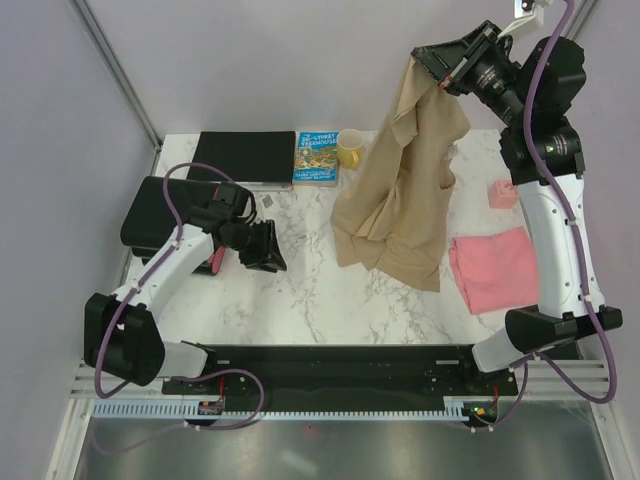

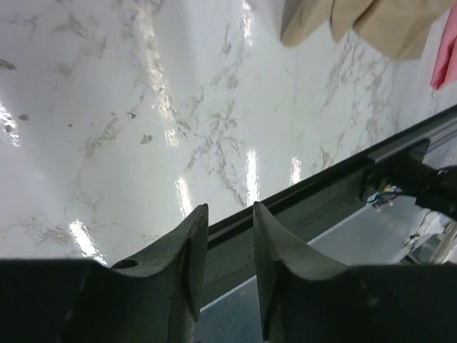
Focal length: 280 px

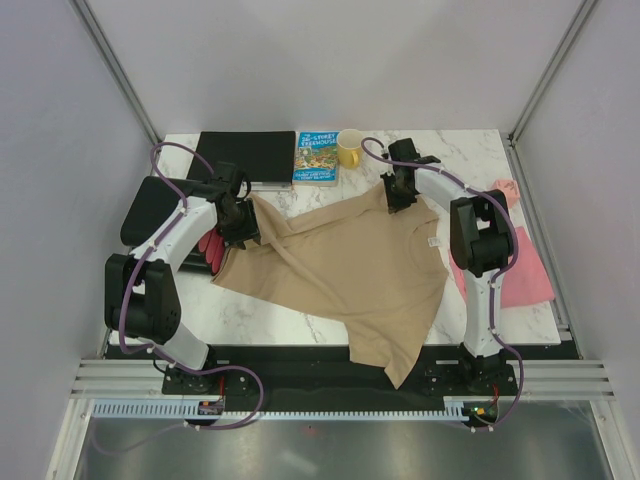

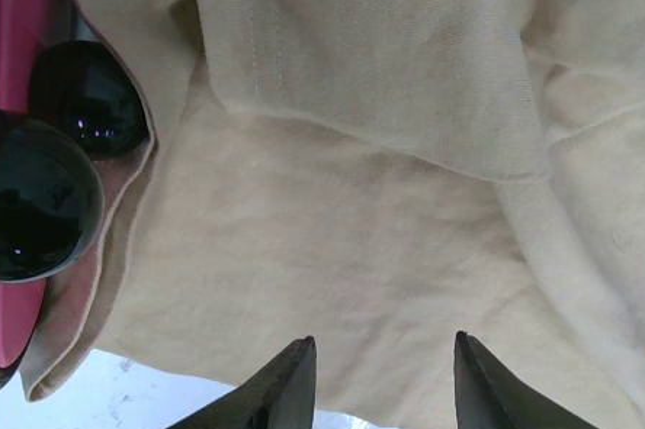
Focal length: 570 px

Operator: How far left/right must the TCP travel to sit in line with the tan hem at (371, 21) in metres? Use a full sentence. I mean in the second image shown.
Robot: To be in line with the tan hem at (371, 21), the fingertips should slide 0.159 m to the right.
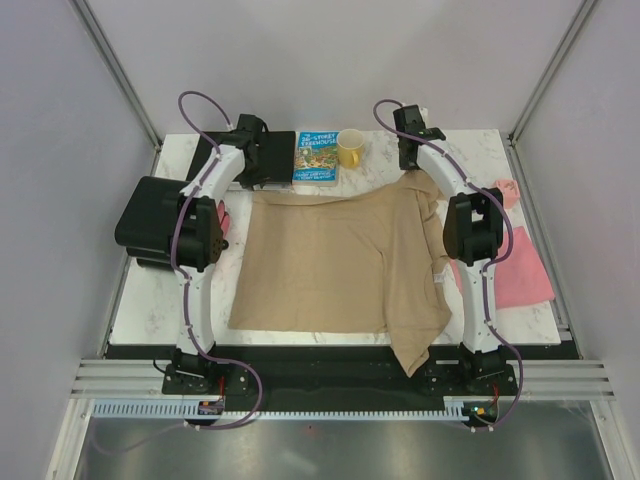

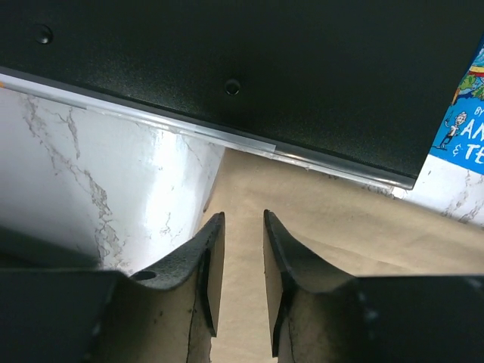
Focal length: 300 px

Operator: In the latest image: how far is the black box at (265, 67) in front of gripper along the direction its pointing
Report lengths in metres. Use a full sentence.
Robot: In the gripper's forward direction, the gap from the tips to the black box at (265, 67) measures 0.054 m.
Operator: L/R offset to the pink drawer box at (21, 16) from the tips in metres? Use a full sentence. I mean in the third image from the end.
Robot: Measured left/right from the fingertips, the pink drawer box at (21, 16) sits 0.083 m to the left.
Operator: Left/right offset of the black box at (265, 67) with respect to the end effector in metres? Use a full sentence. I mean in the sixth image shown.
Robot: The side offset from the fingertips to the black box at (265, 67) works out to 0.011 m to the right.
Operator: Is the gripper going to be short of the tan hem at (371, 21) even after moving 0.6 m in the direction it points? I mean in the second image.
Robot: No
